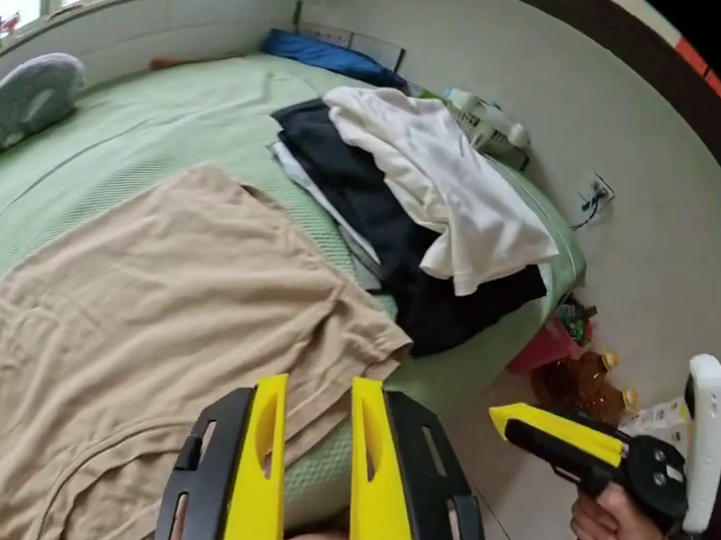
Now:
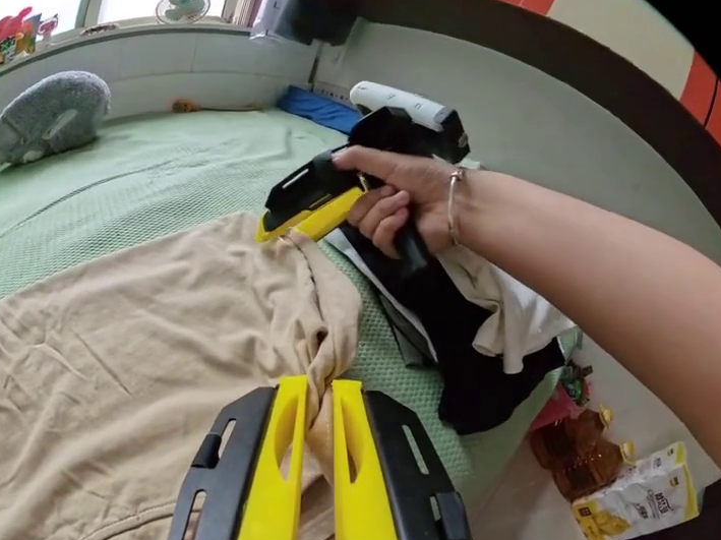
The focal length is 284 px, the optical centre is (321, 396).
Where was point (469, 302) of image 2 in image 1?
[418, 225]
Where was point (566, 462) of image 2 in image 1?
[568, 404]
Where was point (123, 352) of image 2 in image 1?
[103, 302]
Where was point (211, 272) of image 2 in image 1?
[177, 220]
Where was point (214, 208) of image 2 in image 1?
[184, 161]
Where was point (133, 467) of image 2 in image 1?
[113, 395]
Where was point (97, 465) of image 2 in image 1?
[84, 398]
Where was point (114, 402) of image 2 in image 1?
[97, 345]
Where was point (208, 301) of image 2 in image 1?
[175, 247]
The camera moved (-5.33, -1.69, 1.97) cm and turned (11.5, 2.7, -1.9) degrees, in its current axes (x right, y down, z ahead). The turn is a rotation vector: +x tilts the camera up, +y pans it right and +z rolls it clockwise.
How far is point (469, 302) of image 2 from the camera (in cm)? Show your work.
In image 1: (418, 225)
Lens distortion: too large to triangulate
Depth by eye ≈ 23.5 cm
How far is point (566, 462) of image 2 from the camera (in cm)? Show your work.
In image 1: (568, 404)
Lens distortion: too large to triangulate
Depth by eye ≈ 86.2 cm
